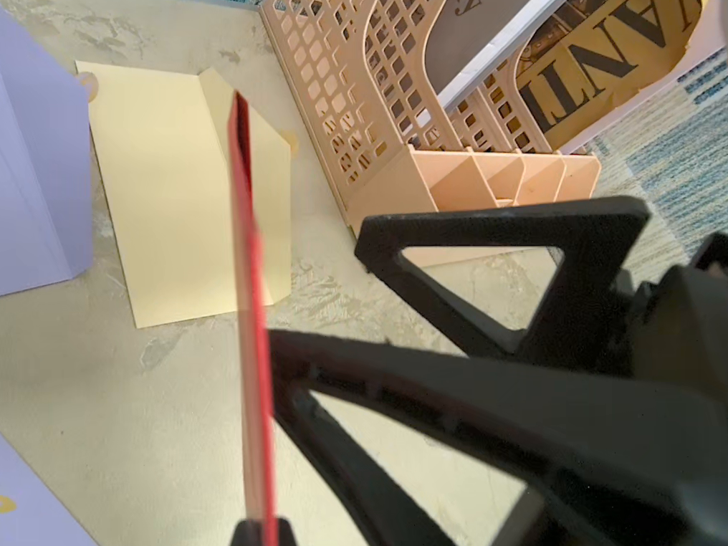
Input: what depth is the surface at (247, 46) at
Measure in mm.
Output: Roughly 487 mm.
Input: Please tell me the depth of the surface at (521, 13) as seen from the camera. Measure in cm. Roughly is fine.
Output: It's 44 cm away.
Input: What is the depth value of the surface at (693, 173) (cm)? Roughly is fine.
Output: Somewhere near 61 cm.
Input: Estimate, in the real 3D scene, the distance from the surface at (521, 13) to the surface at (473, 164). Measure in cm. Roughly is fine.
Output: Straight line: 12 cm.
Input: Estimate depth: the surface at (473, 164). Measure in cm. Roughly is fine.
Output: Around 45 cm.
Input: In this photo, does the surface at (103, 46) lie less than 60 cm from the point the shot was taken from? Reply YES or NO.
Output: YES
